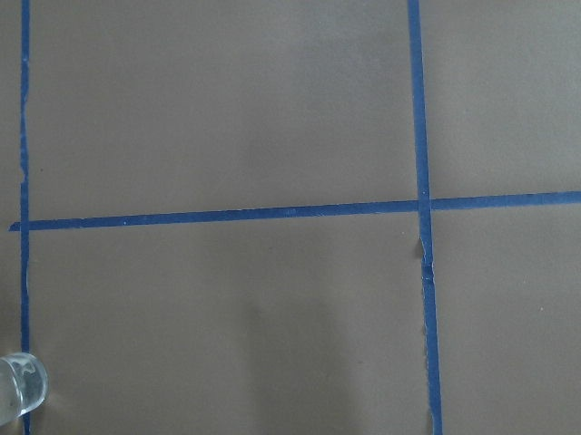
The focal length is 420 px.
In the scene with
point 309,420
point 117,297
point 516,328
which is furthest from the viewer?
point 117,297

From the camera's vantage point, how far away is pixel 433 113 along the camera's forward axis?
379 mm

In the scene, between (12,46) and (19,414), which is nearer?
(19,414)

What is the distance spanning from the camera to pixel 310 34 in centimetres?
39.9

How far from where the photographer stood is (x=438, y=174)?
37.6 cm

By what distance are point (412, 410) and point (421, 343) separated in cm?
6.0

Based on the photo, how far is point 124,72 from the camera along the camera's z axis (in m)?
0.427

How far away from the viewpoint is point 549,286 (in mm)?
358

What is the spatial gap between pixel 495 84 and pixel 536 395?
0.272m

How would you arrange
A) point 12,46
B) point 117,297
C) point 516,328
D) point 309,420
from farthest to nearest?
1. point 12,46
2. point 117,297
3. point 309,420
4. point 516,328

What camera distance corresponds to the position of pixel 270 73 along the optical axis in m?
0.403

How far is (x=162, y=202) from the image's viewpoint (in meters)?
0.415

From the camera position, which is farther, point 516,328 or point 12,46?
point 12,46

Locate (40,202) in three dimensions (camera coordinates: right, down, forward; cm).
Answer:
(-26.1, -1.4, 43.5)

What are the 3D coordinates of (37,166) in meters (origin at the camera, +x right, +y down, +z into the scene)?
(-0.265, -0.052, 0.437)

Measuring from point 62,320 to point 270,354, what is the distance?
21.8 cm

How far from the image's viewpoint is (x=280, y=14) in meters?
0.404

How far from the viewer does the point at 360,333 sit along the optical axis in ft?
1.248

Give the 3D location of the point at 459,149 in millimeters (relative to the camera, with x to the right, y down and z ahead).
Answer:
(150, -59, 374)

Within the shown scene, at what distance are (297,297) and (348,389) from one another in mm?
94

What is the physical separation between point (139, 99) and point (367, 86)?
22.6 cm

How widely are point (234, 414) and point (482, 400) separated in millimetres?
223

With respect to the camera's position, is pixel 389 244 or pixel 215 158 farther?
pixel 215 158
